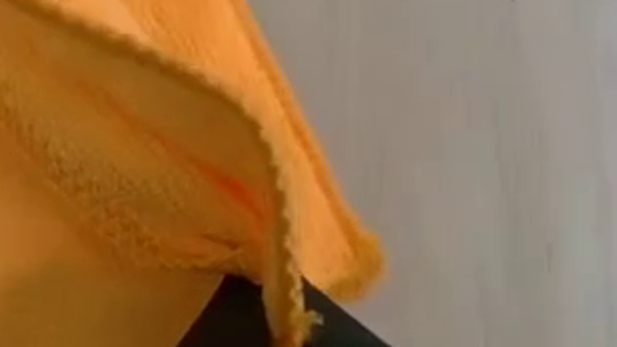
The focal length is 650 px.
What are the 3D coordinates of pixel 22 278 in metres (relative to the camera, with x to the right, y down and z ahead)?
(-0.057, 0.021, 0.122)

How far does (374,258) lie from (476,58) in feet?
0.229

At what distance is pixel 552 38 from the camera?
0.707ft

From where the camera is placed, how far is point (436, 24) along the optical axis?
193 mm

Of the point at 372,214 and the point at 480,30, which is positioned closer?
the point at 372,214

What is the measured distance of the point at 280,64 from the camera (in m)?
0.166

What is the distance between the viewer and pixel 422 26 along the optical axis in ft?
0.626

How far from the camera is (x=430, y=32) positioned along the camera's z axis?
0.630 feet

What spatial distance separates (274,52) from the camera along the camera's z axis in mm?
165

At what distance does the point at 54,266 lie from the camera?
12.6 centimetres

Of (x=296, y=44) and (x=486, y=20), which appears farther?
(x=486, y=20)

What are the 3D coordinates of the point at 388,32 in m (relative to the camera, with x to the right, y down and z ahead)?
(0.021, -0.038, 0.185)

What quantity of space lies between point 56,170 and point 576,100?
0.525 ft

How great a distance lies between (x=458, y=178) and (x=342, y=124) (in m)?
0.038

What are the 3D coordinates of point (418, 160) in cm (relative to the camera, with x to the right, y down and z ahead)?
(2.8, -0.3, 18.1)

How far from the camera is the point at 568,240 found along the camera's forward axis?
20.2 centimetres

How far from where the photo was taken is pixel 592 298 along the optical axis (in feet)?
0.666

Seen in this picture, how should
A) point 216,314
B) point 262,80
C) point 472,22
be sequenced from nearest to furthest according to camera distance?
point 216,314
point 262,80
point 472,22

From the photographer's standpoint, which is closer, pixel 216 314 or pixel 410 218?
pixel 216 314

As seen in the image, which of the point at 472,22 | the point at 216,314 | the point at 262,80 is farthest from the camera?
the point at 472,22

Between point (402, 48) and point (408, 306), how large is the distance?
7.0cm

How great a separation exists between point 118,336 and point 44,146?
0.041 metres

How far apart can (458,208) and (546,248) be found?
0.105 feet
